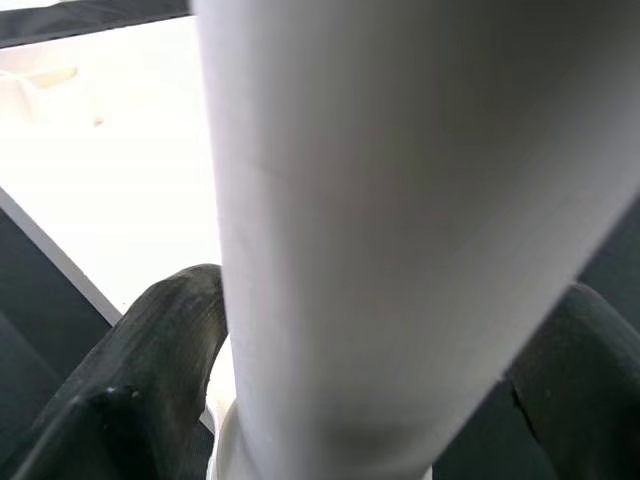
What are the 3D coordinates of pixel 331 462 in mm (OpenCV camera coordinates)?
(2, 38, 66)

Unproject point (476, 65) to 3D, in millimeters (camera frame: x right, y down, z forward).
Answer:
(15, -16, 39)

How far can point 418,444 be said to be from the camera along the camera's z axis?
6.8 cm

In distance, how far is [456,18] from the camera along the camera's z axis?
0.038 meters

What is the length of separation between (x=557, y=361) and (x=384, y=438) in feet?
0.112

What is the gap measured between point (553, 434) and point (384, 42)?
7.4 centimetres

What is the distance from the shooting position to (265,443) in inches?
2.86

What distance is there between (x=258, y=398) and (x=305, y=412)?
0.012 metres

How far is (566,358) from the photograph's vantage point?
0.069 meters

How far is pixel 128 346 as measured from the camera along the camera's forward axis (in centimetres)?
6.0

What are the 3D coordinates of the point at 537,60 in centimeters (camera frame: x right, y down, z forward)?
(2.2, -1.8, 4.1)

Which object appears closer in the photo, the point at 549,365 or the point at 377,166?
the point at 377,166

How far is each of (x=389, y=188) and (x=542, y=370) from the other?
0.051m

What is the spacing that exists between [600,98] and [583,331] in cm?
3.7

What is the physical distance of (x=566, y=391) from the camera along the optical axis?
0.070 m

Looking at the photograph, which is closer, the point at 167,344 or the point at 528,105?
the point at 528,105

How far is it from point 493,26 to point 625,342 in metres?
0.055

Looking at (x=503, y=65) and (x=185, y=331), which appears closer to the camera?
(x=503, y=65)

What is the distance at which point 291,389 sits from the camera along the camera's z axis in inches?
2.50

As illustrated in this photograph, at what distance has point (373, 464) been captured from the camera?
0.065m

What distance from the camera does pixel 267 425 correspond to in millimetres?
70
